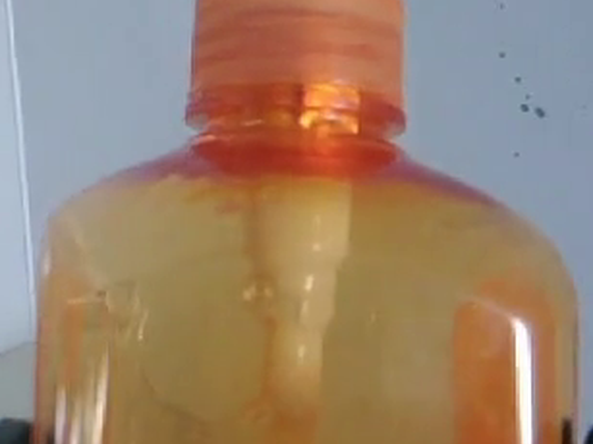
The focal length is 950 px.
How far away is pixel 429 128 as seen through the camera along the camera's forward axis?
575mm

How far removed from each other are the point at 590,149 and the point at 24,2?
52.5 cm

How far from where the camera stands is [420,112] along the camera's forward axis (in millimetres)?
577

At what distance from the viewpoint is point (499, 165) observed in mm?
546

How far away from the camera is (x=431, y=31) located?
0.555 meters

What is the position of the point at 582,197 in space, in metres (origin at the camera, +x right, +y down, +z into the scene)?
(0.155, -0.013, 0.514)

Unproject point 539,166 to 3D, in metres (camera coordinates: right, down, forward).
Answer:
(0.136, -0.031, 0.528)

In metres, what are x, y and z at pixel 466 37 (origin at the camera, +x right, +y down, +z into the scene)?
(0.096, -0.105, 0.540)

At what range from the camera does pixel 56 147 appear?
0.853 metres

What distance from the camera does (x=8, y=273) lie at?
939mm

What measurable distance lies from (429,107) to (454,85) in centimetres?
2.4

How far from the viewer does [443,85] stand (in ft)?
1.834

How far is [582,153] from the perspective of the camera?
0.508 metres

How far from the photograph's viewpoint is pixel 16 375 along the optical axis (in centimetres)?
95.2
